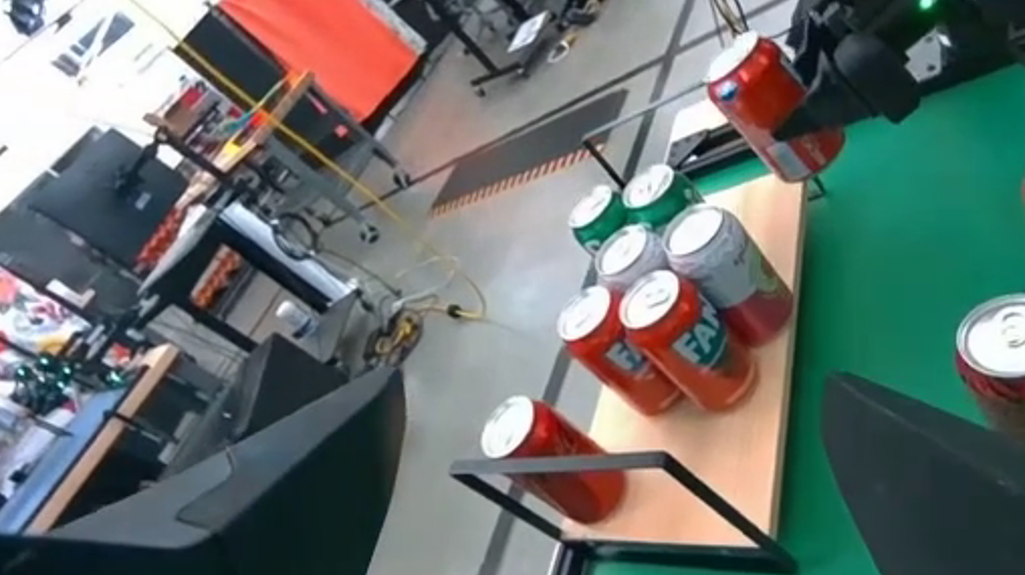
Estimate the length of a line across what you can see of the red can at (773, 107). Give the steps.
Physical size ≈ 12.3 cm
Edges: (726, 51), (824, 167)
Size in the image = √((824 − 726)² + (167 − 51)²) = 152 px
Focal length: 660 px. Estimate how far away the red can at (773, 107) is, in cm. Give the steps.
Depth = focal length × physical size / size in the image = 660 × 12.3 / 152 = 53.4 cm
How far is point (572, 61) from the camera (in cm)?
399.0
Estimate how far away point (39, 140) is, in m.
4.453
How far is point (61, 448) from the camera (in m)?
2.492
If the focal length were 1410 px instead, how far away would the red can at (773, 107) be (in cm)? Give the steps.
Depth = focal length × physical size / size in the image = 1410 × 12.3 / 152 = 114.1 cm
